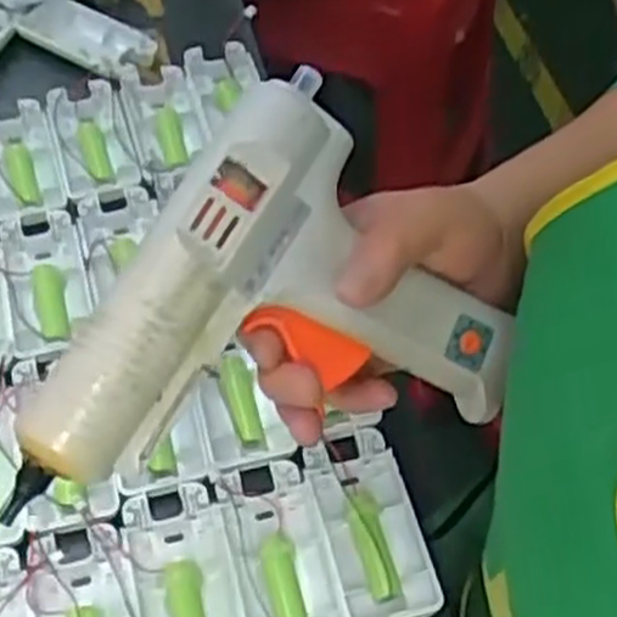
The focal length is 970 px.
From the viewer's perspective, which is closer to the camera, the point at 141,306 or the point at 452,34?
the point at 141,306

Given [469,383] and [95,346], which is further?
[469,383]

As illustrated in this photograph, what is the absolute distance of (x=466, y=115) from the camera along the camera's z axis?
4.544 feet

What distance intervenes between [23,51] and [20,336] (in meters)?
0.253

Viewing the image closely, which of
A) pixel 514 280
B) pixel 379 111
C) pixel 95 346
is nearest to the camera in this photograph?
pixel 95 346

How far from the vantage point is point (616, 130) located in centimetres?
43.8

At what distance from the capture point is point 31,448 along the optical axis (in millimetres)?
346

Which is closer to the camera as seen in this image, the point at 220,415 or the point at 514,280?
the point at 514,280

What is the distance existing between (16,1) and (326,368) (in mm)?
446

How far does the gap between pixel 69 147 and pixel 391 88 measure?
0.688m

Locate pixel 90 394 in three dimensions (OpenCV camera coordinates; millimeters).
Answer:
(-78, 31, 350)

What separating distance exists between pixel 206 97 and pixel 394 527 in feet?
1.026

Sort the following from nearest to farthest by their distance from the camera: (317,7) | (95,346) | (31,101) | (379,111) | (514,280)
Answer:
1. (95,346)
2. (514,280)
3. (31,101)
4. (317,7)
5. (379,111)

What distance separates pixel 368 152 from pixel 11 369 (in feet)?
3.205

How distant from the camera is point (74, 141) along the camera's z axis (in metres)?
0.614

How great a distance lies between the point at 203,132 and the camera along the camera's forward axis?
62.9 centimetres

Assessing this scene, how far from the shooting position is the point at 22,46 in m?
0.683

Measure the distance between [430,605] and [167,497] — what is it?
136 millimetres

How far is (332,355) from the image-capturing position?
15.88 inches

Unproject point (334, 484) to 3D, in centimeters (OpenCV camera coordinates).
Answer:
(1.3, 8.8, 48.6)

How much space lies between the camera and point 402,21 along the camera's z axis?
3.555ft

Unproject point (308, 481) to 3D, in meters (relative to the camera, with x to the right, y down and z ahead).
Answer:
(0.000, 0.084, 0.476)

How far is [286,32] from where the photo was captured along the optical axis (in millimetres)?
1171
